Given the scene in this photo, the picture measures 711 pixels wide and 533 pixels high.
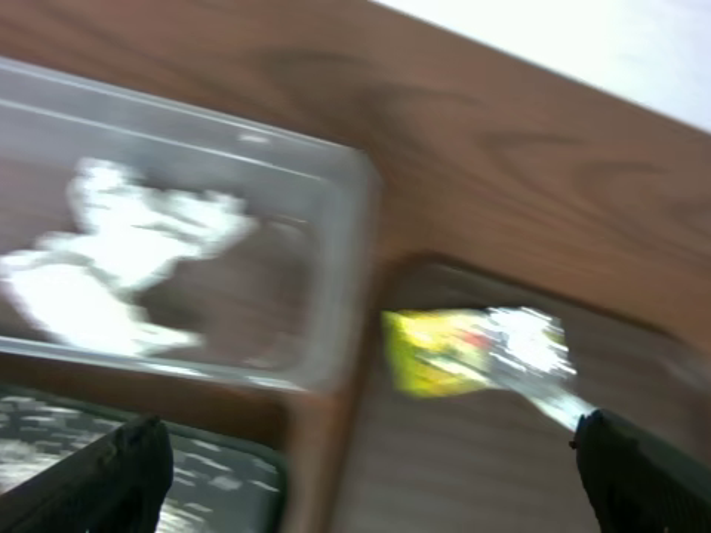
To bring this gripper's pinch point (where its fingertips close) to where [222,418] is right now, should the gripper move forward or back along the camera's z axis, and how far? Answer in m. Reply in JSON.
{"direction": "forward", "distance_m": 0.210}

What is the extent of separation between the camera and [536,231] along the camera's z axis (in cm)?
40.0

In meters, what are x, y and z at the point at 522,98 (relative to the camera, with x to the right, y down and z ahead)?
(0.153, -0.154, 0.435)

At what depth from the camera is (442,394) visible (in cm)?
34.0

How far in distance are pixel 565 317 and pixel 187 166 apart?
0.301 meters

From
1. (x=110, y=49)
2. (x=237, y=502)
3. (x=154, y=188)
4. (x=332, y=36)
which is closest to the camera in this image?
(x=237, y=502)

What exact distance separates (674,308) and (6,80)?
50.3 cm

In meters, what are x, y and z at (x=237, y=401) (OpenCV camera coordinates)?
(-0.075, 0.087, 0.310)

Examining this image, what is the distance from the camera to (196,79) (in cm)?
36.6

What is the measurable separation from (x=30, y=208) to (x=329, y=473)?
0.255 meters

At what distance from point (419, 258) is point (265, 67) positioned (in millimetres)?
194

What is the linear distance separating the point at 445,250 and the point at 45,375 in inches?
10.96

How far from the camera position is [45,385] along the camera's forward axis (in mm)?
286

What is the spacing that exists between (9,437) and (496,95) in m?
0.435

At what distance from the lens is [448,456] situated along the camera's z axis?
32.9 centimetres

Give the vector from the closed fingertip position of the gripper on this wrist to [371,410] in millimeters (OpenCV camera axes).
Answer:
(9, 64, 230)

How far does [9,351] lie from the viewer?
0.286 meters

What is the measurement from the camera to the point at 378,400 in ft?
1.078

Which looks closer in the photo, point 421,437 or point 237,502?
point 237,502

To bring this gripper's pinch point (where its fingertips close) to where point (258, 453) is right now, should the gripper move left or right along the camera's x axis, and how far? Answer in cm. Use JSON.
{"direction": "left", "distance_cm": 6.2}

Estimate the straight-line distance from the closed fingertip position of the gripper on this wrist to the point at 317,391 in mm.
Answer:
233

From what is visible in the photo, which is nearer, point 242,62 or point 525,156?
point 242,62

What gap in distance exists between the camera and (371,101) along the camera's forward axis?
15.59 inches

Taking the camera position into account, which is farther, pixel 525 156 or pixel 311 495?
pixel 525 156

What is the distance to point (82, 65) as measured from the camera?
1.142ft

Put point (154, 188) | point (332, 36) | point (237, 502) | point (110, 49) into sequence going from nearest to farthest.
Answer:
point (237, 502) → point (154, 188) → point (110, 49) → point (332, 36)

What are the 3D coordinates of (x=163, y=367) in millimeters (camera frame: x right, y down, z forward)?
(-120, 64, 305)
